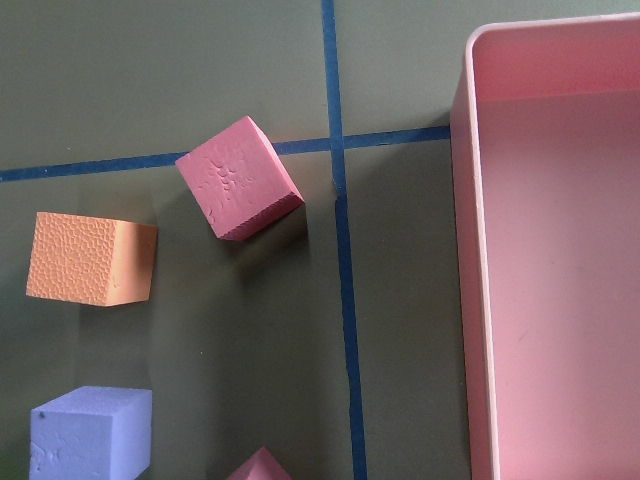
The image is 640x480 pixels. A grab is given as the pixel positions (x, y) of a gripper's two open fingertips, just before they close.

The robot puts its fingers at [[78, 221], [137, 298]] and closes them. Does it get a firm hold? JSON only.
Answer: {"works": false, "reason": "finger_hits_object"}

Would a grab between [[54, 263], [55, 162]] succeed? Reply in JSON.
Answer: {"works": false, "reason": "finger_hits_object"}

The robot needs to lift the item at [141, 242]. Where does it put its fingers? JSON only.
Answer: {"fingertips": [[93, 310], [96, 206]]}

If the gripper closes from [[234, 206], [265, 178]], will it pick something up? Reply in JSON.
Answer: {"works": false, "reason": "too_narrow"}

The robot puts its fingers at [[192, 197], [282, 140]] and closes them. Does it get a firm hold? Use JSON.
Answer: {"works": true}

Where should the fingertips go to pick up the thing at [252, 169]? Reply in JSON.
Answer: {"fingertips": [[198, 212], [293, 154]]}

